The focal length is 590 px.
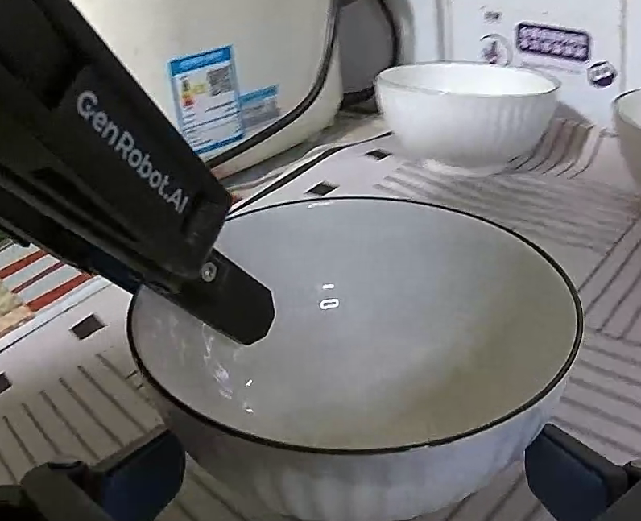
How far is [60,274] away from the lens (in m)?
0.324

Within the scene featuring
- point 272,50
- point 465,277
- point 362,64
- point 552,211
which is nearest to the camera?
point 465,277

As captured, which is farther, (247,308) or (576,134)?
(576,134)

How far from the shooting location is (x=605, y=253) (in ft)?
0.885

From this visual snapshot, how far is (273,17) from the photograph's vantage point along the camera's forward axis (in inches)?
14.71

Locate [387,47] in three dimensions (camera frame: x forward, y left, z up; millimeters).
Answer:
(509, -59, 194)

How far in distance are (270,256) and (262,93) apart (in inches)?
9.68

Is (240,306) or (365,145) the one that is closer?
(240,306)

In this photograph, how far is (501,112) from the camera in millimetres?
327

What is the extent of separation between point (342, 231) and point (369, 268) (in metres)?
0.014

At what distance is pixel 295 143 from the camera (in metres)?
0.434

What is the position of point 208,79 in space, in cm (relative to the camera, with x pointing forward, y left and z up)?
(36.5, 7.3, 11.7)

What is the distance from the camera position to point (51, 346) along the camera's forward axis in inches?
10.24

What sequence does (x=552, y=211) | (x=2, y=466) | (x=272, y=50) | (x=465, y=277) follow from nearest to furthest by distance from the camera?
(x=465, y=277)
(x=2, y=466)
(x=552, y=211)
(x=272, y=50)

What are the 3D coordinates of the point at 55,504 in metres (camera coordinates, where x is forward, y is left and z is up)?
(0.072, 0.038, -0.034)

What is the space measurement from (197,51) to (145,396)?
0.229 m

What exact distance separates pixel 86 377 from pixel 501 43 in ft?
1.299

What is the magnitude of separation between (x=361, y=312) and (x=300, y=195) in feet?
0.674

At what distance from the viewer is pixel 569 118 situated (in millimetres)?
429

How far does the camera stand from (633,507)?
69 millimetres

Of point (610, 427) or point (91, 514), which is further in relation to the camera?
point (610, 427)

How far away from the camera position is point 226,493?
17.8cm

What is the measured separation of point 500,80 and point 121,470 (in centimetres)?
39.1
